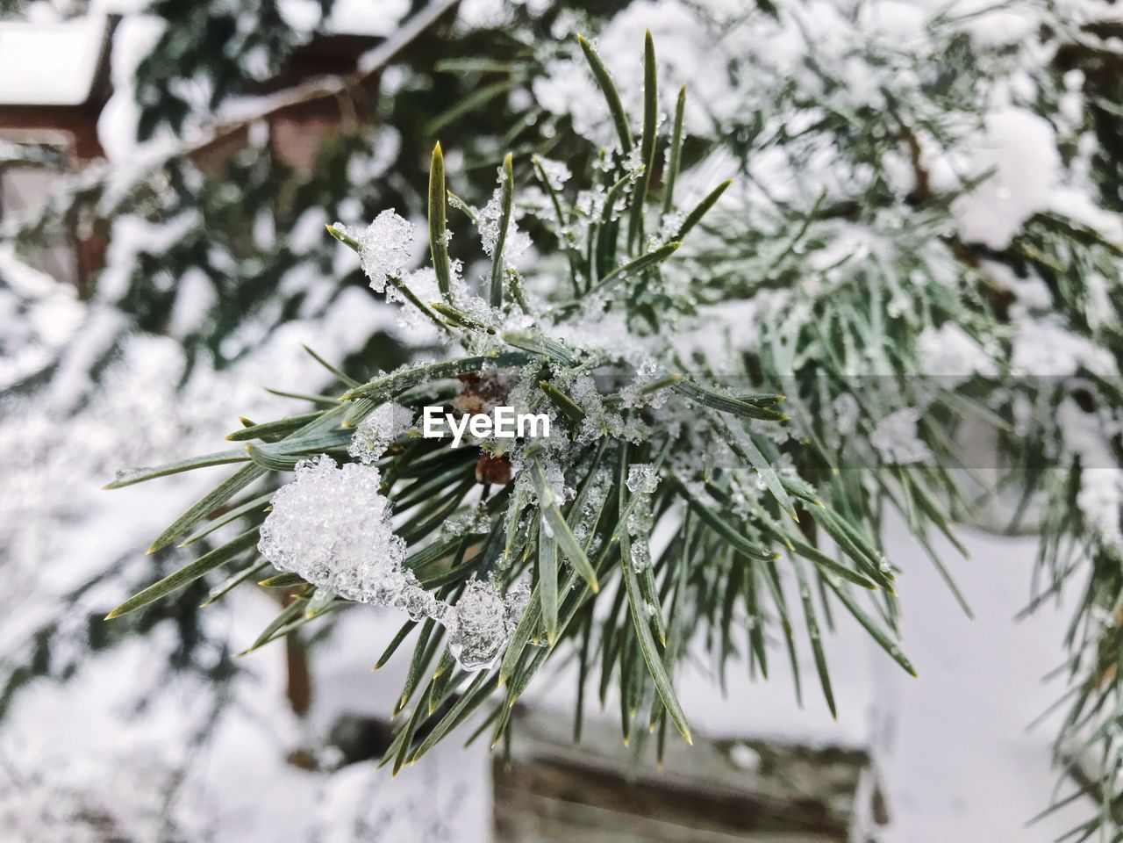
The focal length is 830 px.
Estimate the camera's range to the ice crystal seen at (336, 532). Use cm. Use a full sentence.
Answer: The estimated depth of the ice crystal seen at (336, 532) from the camera is 13.5 centimeters.
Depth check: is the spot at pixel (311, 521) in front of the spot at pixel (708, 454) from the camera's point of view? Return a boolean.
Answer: true
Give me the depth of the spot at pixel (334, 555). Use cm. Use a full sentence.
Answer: The distance between the camera and the spot at pixel (334, 555) comes out to 13.4 centimeters.
